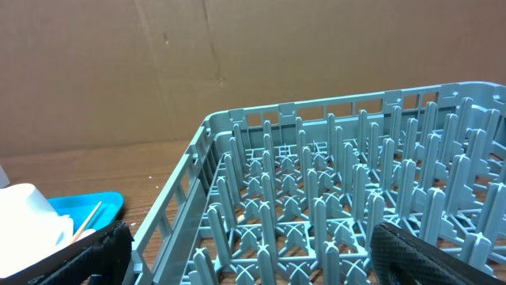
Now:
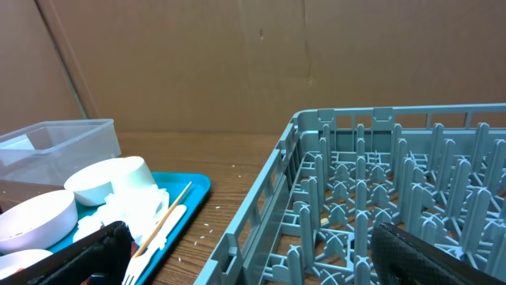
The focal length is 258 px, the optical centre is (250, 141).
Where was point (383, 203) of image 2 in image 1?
[293, 191]
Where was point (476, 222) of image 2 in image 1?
[359, 194]
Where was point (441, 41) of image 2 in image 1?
[327, 42]
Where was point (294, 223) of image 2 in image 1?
[209, 225]
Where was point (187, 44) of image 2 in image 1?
[83, 51]
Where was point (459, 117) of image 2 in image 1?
[348, 106]
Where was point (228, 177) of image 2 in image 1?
[144, 190]
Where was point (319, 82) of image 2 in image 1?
[230, 84]
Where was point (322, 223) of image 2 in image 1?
[239, 220]
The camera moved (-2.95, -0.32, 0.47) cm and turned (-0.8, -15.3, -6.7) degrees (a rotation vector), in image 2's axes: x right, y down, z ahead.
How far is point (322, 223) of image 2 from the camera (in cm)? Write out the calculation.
In image 1: (239, 220)
Lens distortion: small
With the camera's turn undone = (239, 220) rotated by (0.8, 15.3, 6.7) degrees = (299, 220)
Shift in x = 299 - 322 = -23 px
Pixels from centre = 299 - 250 = 49 px
Depth = (focal length * move right - pixels from centre * move ahead) / shift = (258 * (-2.95) - 49 * 0.47) / (-23) = (-761.1 - 23.03) / (-23) = -784.13 / (-23) = 34.1 cm
